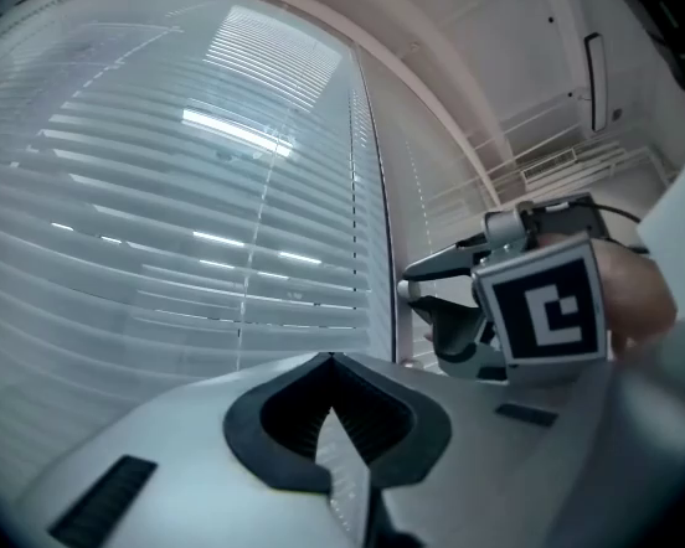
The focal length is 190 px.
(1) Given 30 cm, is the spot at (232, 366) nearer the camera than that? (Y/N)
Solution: Y
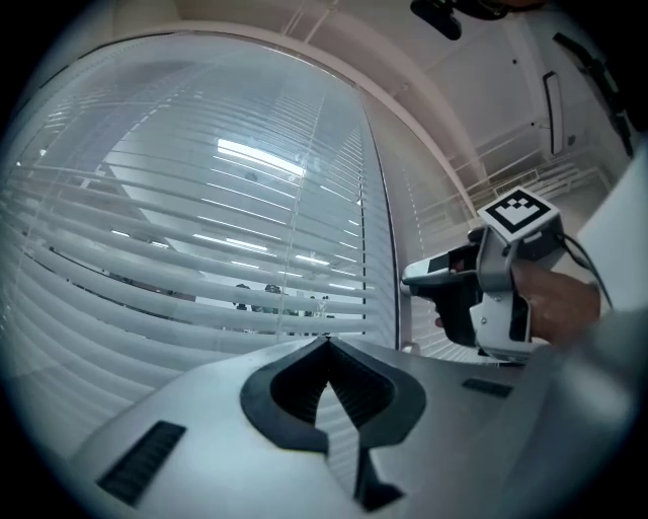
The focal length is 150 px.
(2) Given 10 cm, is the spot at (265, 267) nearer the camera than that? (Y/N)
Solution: N
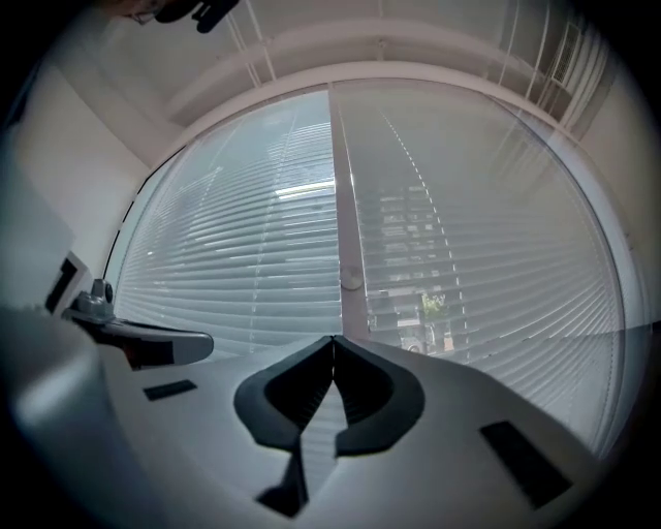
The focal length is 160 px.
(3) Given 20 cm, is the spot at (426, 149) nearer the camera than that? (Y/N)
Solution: N
